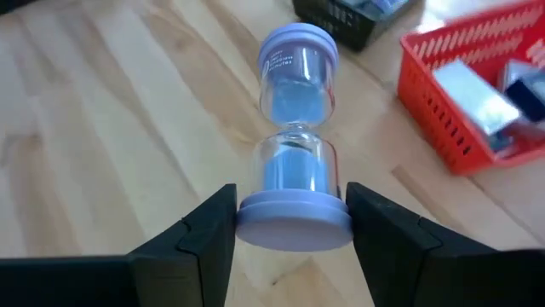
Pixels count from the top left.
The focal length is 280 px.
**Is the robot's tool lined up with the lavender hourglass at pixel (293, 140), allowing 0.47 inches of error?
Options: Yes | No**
No

